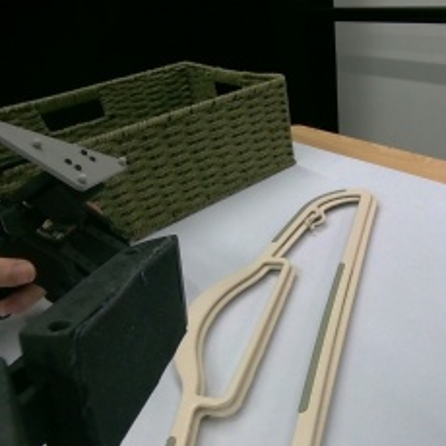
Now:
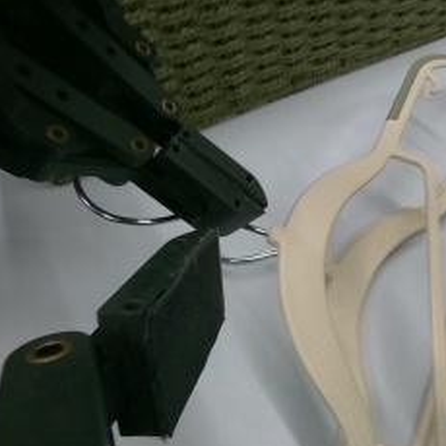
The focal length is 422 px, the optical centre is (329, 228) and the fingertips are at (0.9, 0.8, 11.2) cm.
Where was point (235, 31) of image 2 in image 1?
[126, 189]
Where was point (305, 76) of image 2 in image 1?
[182, 209]
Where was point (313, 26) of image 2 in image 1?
[181, 178]
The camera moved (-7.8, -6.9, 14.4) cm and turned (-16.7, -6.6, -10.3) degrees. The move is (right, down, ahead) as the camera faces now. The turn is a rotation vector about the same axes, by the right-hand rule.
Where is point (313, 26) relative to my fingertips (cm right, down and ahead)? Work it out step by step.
Match in image 1: (181, 178)
Lens distortion: small
Without the rotation = (181, 178) rotated by (16.7, 6.6, 10.3) degrees = (246, 26)
Disparity in x = 246 − 313 = -67 px
Pixels from centre = 246 − 329 = -83 px
Depth = (focal length × move right − pixels from centre × move ahead) ÷ disparity = (422 × (-7.8) − (-83) × 14.4) ÷ (-67) = (-3291.6 − (-1195.2)) ÷ (-67) = -2096.4 ÷ (-67) = 31.3 cm
Right of the camera = (x − centre x) × depth ÷ focal length = (313 − 329) × 31.3 ÷ 422 = -1.2 cm
Down from the camera = (y − centre y) × depth ÷ focal length = (26 − 228) × 31.3 ÷ 422 = -15.0 cm
Offset = (right, down, depth) − fingertips = (-1.2, -15.0, 31.3) − (0.9, 0.8, 11.2) = (-2.1, -15.8, 20.1) cm
Would closing now pinch that exact spot? no
